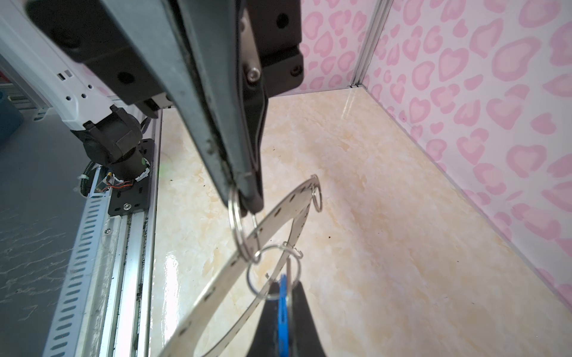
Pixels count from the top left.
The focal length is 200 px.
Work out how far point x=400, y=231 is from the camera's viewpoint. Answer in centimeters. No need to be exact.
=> 43 centimeters
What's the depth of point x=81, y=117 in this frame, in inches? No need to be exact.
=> 12 inches
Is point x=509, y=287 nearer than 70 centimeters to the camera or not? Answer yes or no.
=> yes
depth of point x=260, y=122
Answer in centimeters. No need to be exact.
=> 10 centimeters
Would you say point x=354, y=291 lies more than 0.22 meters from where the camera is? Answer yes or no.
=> yes
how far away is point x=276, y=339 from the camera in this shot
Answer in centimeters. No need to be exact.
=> 6 centimeters
